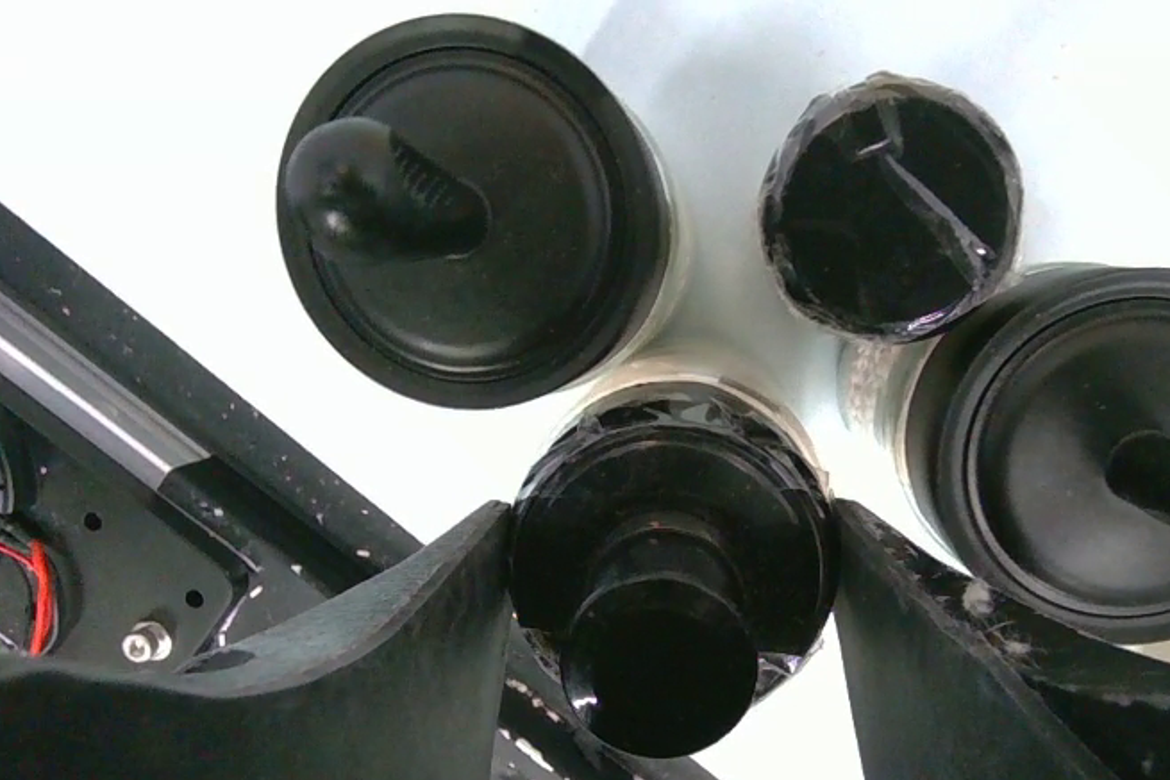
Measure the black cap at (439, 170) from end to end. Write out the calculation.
Actual size ≈ 6.1 cm
Edge pixels: (356, 46), (577, 377)
Apparent size = √((577 - 356)² + (377 - 46)²) = 398 px
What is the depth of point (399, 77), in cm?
11.5
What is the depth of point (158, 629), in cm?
24.9
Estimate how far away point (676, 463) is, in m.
0.126
